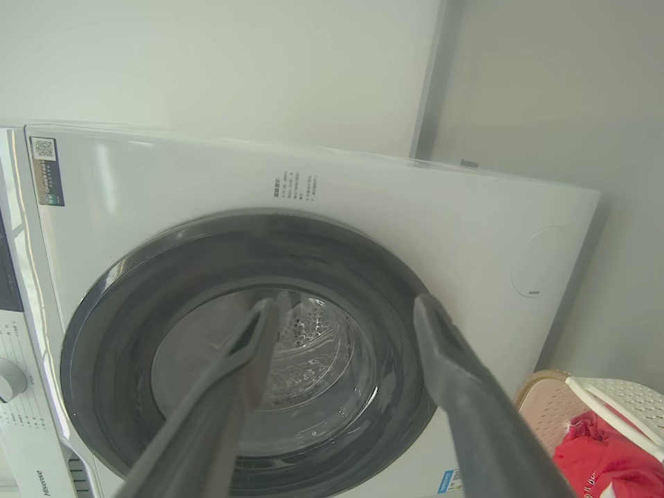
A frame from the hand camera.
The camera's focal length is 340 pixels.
point column 414, row 239 depth estimate:
0.424 m.
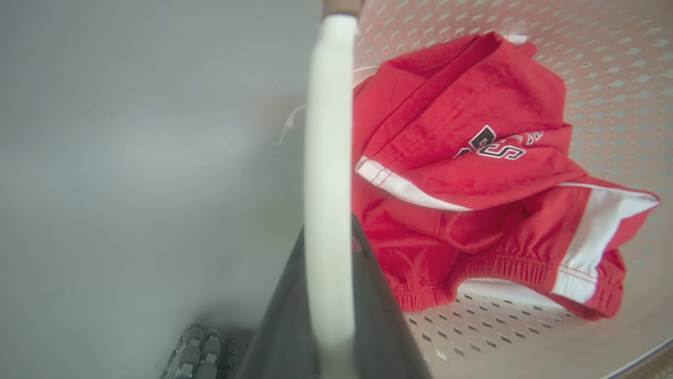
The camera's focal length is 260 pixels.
point column 264, row 19 depth estimate:
0.327 m.
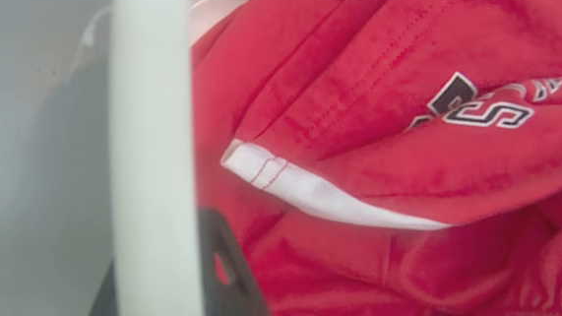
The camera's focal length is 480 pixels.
point column 89, row 70 depth estimate:
0.208 m.
